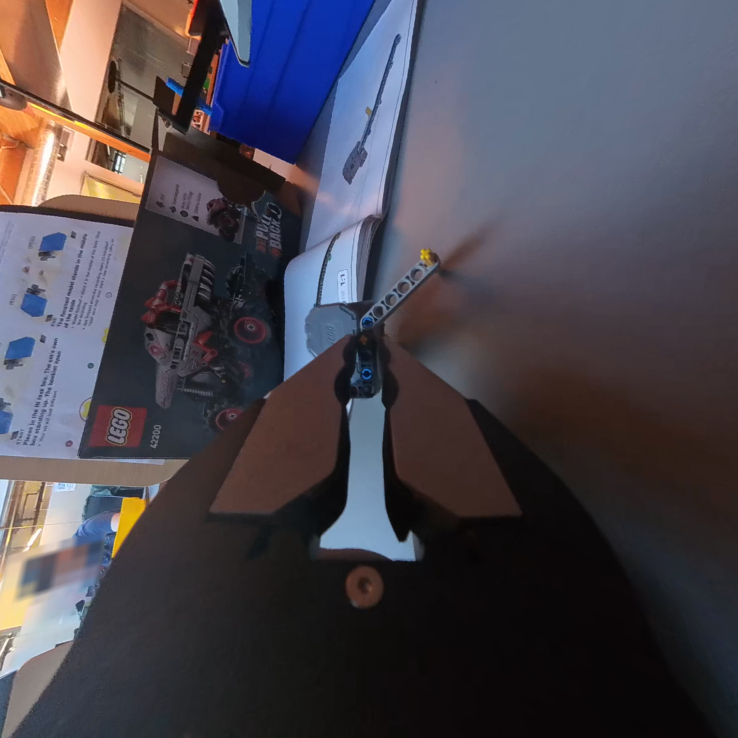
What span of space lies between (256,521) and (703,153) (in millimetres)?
149

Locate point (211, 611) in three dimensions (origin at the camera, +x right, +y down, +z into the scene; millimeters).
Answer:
(-24, 37, 47)

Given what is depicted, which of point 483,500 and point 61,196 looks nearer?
point 483,500

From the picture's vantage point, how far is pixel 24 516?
4538 millimetres

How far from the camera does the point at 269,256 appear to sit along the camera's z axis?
0.320 metres

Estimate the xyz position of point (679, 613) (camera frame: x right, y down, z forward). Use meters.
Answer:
(0.076, 0.060, 0.077)

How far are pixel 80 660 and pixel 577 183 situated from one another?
0.175m

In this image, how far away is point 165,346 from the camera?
25.5 centimetres

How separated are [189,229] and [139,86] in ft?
22.589

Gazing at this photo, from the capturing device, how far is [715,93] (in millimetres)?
88

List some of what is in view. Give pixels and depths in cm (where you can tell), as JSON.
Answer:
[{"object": "grey motor-and-beam assembly", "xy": [392, 297]}, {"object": "bench", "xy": [560, 117], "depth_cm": 12.4}]

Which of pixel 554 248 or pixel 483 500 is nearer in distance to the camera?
pixel 483 500

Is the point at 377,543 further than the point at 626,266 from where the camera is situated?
Yes

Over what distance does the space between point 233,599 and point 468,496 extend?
47mm

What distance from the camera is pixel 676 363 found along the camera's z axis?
85mm

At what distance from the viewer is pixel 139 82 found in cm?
467.3

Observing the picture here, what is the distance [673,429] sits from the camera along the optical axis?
3.28 inches

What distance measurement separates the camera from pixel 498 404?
125 millimetres
